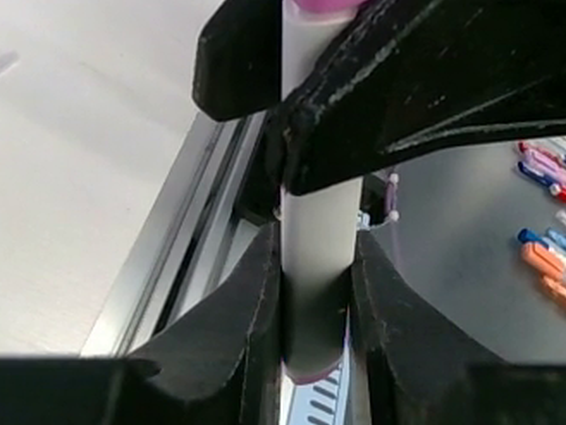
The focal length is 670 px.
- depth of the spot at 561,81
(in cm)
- Approx. 10.6 cm
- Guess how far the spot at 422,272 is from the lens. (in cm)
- Approx. 58.2 cm
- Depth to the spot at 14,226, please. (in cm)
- Approx. 41.5 cm
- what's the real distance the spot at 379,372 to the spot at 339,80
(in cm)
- Approx. 3.6 cm
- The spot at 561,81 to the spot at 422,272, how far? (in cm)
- Approx. 48.8 cm
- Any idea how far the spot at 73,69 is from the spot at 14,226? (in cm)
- Approx. 15.1 cm
